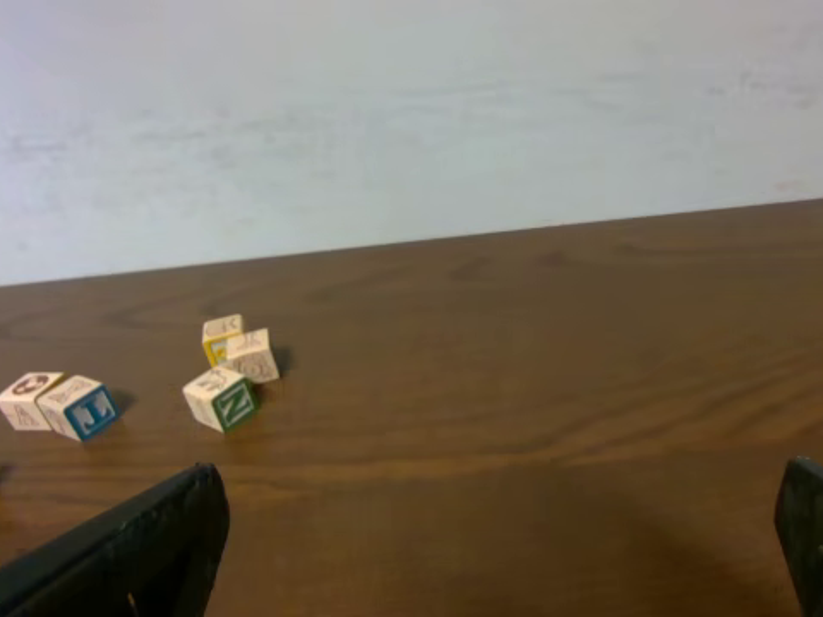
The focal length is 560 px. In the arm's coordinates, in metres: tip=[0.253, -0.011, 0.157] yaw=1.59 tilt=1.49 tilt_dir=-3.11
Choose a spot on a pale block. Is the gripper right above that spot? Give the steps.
Pale block: at (18, 401)
Going straight down, the gripper lands: below the image
Offset right in the image ~ -0.337 m
Offset up in the image ~ 0.227 m
Image right, in the arm's axes = (cos(yaw), sin(yaw)) = (cos(1.59), sin(1.59)) = (-0.019, 1.000)
Image up, in the arm's axes = (-sin(yaw), cos(yaw)) = (-1.000, -0.019)
Move = offset right * image right + offset up * image up = -0.337 * (-0.019, 1.000) + 0.227 * (-1.000, -0.019) = (-0.221, -0.341) m
Target = tip + move = (0.253, -0.011) + (-0.221, -0.341) = (0.032, -0.352) m
Distance to move = sqrt((-0.221)**2 + (-0.341)**2) = 0.406 m
Lined up (within 0.02 m)? 0.406 >= 0.02, so no
